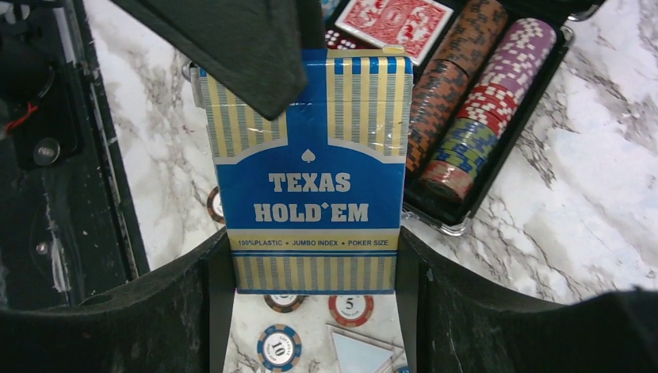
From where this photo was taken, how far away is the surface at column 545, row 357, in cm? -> 4.7 cm
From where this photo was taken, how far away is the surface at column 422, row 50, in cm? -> 31.2 cm
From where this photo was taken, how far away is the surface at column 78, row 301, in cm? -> 33.1 cm
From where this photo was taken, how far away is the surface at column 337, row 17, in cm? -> 32.8 cm
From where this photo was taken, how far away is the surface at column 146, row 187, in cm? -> 34.9 cm
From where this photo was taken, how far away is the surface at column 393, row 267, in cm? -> 13.2 cm
